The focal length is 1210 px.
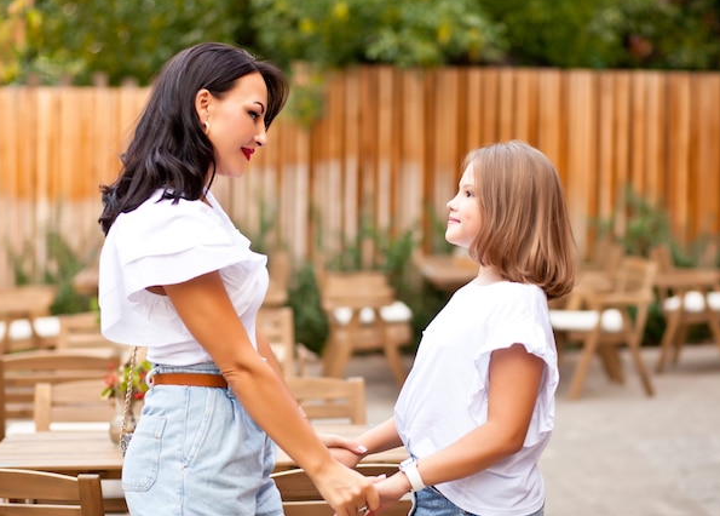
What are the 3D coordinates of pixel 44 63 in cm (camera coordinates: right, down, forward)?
(-464, -286, 1777)

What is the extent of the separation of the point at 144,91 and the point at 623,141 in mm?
4401

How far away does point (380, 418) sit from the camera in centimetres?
807

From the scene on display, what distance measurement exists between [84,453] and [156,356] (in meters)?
1.79

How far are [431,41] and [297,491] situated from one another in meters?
7.72

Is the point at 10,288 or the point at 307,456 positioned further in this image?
the point at 10,288

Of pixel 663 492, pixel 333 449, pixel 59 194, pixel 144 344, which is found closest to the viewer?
pixel 144 344

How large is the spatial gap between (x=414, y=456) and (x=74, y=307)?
8187mm

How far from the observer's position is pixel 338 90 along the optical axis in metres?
10.7

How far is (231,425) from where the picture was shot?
2.31 meters

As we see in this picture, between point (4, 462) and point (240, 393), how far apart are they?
71.1 inches

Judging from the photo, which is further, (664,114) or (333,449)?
(664,114)

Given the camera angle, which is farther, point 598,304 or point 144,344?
point 598,304

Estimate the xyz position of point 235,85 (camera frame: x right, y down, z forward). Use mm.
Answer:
(-246, -340, 2382)

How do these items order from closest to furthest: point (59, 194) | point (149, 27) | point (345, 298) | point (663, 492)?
1. point (663, 492)
2. point (345, 298)
3. point (59, 194)
4. point (149, 27)

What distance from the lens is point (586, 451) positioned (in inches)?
289

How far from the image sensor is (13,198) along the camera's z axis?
10.7m

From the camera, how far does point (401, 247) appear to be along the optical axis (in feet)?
34.9

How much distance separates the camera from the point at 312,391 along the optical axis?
4645 mm

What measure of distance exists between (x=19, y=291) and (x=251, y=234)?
215 centimetres

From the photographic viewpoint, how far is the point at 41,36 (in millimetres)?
13243

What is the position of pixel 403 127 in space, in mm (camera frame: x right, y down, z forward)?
(390, -1163, 10810)

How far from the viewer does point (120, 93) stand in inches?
418
